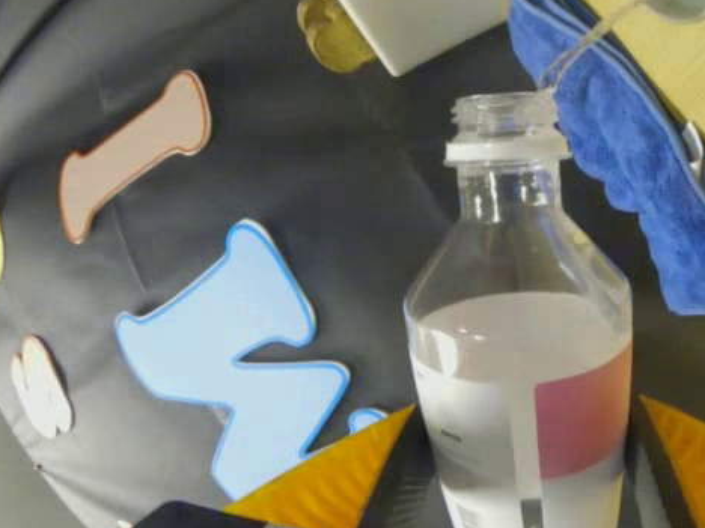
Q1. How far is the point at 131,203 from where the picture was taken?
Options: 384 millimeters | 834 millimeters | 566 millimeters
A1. 566 millimeters

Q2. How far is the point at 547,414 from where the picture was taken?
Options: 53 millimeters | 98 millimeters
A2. 98 millimeters

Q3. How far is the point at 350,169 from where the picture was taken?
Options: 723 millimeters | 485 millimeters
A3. 485 millimeters

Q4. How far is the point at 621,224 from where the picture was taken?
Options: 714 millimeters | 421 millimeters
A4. 421 millimeters

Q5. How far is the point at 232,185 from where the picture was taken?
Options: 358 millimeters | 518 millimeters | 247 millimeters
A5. 518 millimeters

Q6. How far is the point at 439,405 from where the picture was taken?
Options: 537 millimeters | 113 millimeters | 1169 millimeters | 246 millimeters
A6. 113 millimeters

